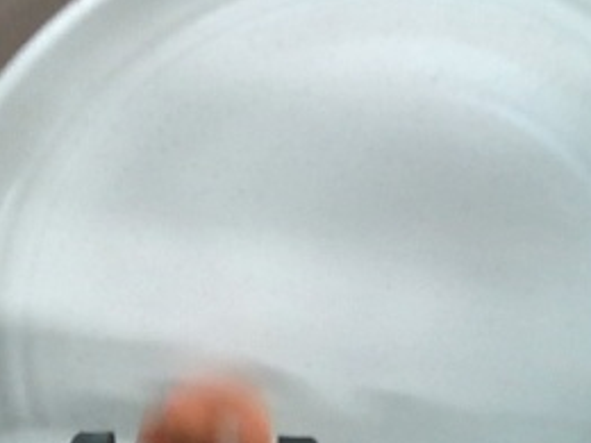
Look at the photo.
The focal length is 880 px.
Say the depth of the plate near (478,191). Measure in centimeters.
18.8 centimeters
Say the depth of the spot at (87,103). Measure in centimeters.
16.6 centimeters
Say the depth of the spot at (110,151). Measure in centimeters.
17.4 centimeters
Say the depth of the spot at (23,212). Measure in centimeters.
17.2 centimeters
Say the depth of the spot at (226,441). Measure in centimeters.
18.5 centimeters
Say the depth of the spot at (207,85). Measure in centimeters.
17.4 centimeters
